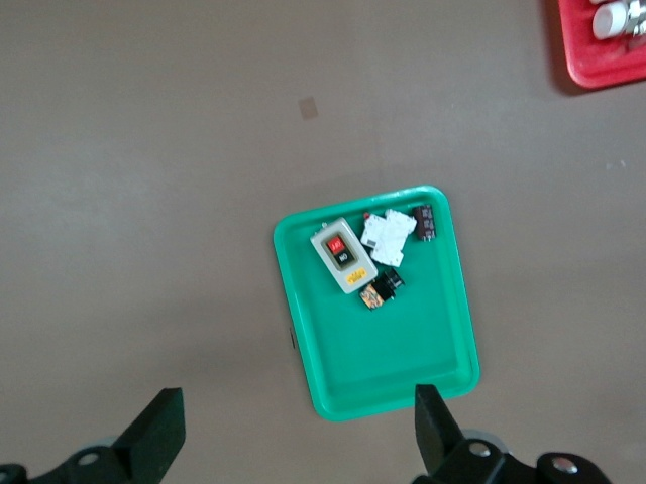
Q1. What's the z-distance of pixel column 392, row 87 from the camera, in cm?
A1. 57.6 cm.

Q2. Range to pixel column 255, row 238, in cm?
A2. 60.2 cm.

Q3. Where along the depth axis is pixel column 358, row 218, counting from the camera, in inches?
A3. 23.2 in.

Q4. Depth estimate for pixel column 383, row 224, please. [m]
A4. 0.567 m.

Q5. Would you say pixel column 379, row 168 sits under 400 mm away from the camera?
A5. No.

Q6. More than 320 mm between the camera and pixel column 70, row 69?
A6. Yes.

